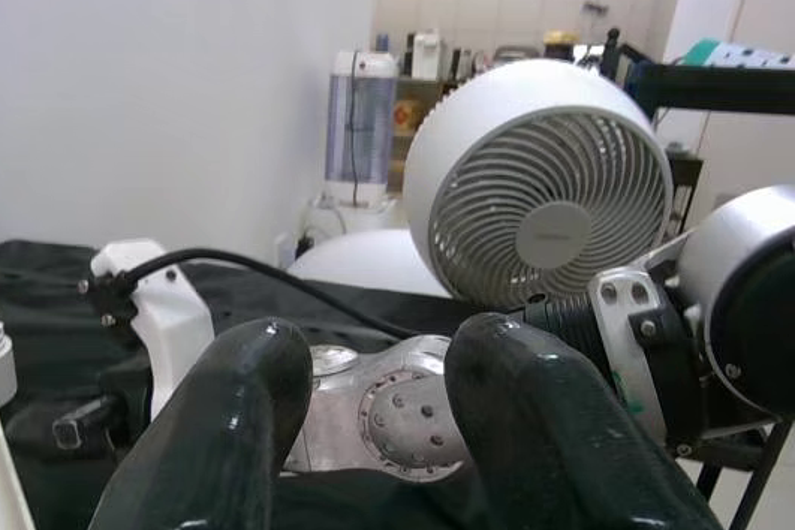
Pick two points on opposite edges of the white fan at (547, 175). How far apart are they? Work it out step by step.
Physical size ≈ 22.0 cm
Endpoints: (415, 241), (648, 125)
Size in the image = √((648 − 415)² + (241 − 125)²) = 260 px
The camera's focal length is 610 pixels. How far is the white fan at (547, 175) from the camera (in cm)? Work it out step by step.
Depth = focal length × physical size / size in the image = 610 × 22.0 / 260 = 51.6 cm
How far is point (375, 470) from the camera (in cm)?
30.5
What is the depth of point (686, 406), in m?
0.220
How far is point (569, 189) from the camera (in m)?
0.540
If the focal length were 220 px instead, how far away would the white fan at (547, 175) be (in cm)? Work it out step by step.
Depth = focal length × physical size / size in the image = 220 × 22.0 / 260 = 18.6 cm
